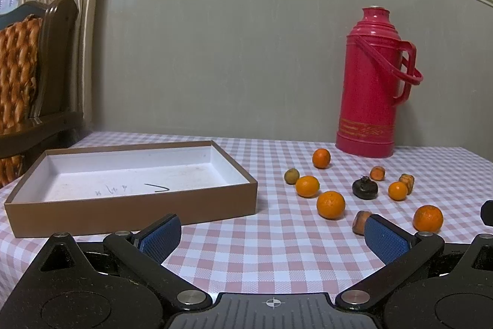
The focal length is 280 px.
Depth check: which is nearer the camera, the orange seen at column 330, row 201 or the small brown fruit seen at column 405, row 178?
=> The orange
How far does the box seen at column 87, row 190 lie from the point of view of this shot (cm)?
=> 35.0 centimeters
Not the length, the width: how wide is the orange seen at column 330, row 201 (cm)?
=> 3.8 centimeters
